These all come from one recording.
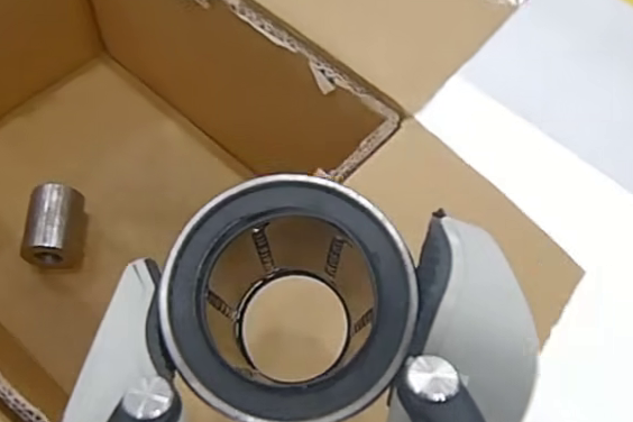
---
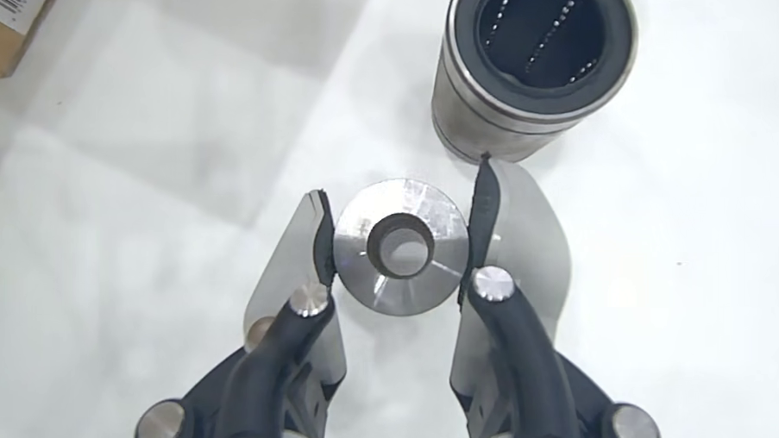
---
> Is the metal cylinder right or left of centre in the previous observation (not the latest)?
left
